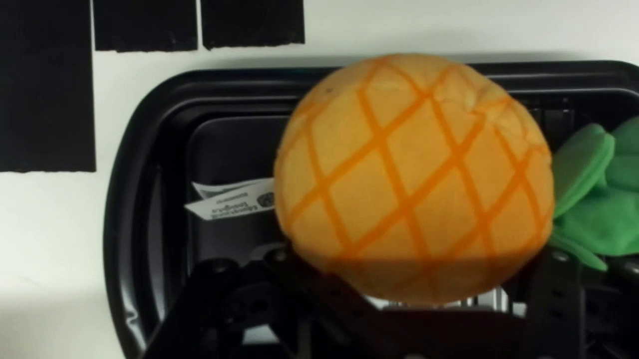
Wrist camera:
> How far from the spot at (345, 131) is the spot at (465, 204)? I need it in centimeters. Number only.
4.1
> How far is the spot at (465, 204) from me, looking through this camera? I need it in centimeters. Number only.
10.6
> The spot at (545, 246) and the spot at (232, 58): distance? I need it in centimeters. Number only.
15.5
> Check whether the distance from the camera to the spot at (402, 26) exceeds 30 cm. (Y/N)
N
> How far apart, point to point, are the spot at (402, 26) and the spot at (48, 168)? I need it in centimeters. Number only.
18.8
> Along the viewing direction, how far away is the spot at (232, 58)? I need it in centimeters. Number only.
18.0
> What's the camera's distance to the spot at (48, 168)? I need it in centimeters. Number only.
18.1
